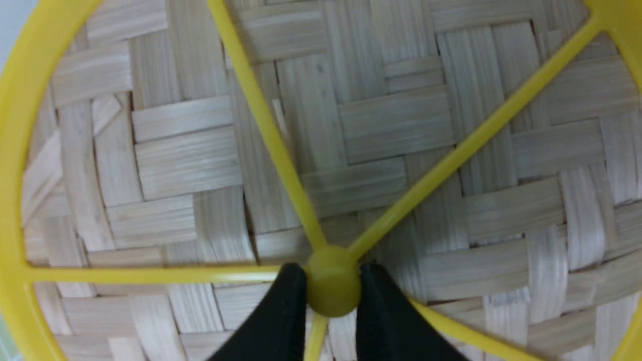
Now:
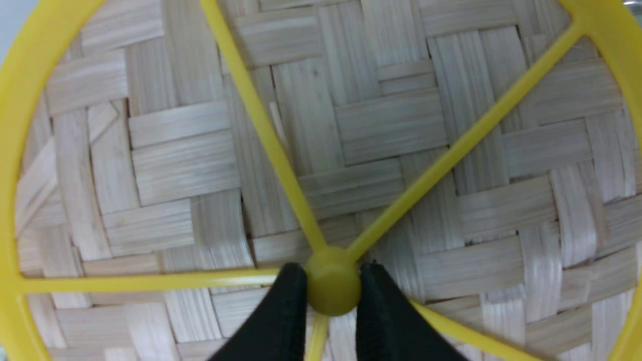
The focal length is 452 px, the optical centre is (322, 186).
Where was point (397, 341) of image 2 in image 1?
on the gripper
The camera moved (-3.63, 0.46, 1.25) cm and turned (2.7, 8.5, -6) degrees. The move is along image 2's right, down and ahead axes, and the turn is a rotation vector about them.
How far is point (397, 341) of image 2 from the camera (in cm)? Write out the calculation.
Match in image 1: it moves with the camera, so can't triangulate
Depth: about 8.0 cm
